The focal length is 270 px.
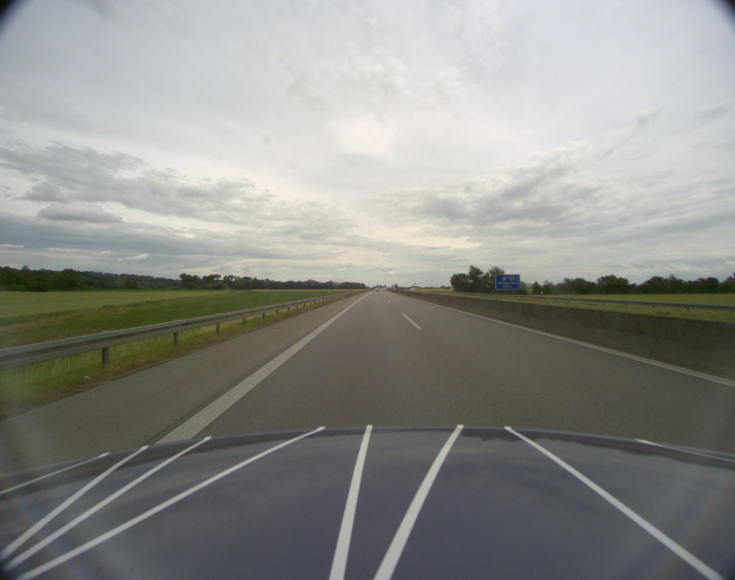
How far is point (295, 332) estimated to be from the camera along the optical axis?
34.0 ft

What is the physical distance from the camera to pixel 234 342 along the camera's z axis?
8.78 m

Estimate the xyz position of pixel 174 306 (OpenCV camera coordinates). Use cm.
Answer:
(-3375, 290, 4723)

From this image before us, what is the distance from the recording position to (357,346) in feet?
25.3

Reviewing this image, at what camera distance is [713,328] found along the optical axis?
4.96m

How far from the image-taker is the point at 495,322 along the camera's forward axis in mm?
11769

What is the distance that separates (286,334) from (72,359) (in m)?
5.62

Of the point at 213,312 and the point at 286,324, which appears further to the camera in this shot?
the point at 213,312

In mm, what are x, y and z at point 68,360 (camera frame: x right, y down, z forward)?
(-5119, 1217, 4652)

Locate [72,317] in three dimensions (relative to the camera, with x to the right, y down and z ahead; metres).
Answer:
(-30.20, 2.85, 27.83)

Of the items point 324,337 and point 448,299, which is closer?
point 324,337

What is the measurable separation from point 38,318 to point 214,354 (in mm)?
34226

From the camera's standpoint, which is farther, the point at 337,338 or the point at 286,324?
the point at 286,324

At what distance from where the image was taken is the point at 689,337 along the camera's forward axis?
4872 millimetres

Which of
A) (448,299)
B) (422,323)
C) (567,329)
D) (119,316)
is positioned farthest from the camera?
(119,316)

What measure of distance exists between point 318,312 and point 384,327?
9.00 metres

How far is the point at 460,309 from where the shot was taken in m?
17.3

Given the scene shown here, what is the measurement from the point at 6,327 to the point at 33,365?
29.4m

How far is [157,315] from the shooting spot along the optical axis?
33230 mm

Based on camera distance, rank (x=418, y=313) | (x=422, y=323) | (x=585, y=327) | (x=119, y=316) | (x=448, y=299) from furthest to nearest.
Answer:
(x=119, y=316) > (x=448, y=299) > (x=418, y=313) > (x=422, y=323) > (x=585, y=327)

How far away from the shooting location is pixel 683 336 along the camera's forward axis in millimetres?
4969

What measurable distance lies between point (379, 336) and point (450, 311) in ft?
30.4

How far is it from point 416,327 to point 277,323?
6.73m
